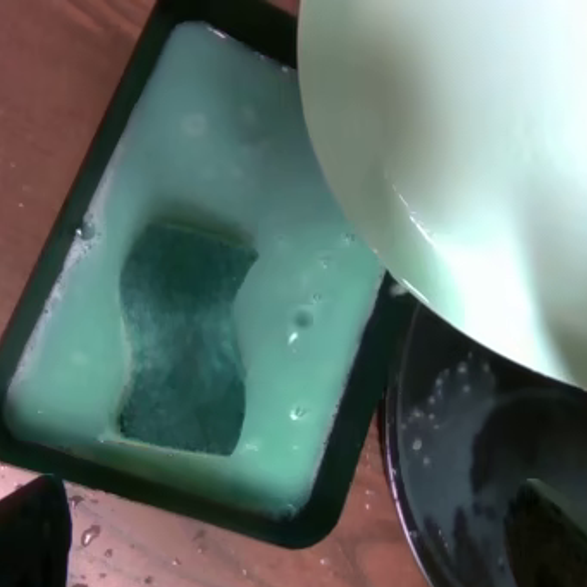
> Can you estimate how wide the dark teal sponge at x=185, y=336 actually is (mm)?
58 mm
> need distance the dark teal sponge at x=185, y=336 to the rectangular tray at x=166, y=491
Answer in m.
0.084 m
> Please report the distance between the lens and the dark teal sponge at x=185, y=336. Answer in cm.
30.6 cm
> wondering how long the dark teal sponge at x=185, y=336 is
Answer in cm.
11.9 cm
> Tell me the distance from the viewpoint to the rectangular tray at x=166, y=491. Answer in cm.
30.0 cm
